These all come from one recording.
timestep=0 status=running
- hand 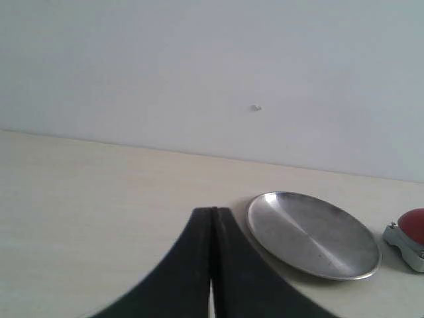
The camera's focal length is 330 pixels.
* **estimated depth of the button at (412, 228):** 19 in
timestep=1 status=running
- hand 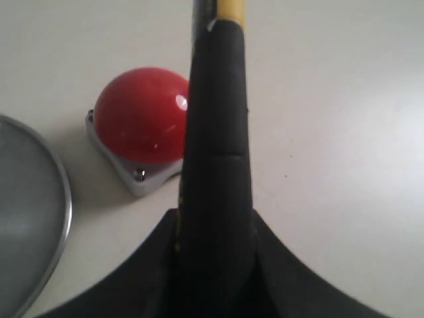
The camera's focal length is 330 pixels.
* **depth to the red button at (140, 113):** 9 in
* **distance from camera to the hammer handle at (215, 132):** 3 in
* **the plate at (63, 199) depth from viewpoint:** 10 in
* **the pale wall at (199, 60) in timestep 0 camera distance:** 25 in
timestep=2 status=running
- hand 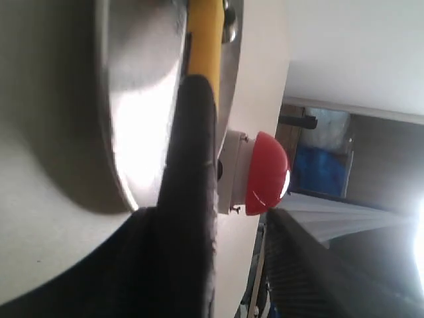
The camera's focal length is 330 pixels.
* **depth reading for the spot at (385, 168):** 134 in
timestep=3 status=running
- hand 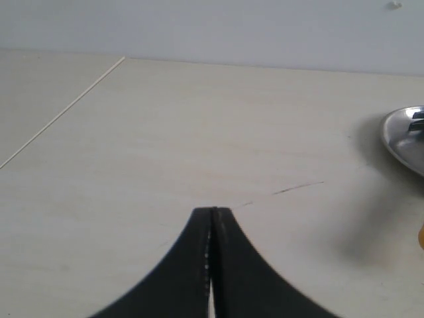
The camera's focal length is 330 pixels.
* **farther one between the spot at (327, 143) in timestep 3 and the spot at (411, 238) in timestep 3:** the spot at (327, 143) in timestep 3
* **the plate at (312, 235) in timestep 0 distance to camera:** 20 in
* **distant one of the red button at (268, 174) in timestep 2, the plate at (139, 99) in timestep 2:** the red button
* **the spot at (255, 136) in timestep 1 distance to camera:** 12 in
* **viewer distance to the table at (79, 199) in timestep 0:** 20 in
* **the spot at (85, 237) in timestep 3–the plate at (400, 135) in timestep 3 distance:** 17 in
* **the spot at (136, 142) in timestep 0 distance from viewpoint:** 28 in
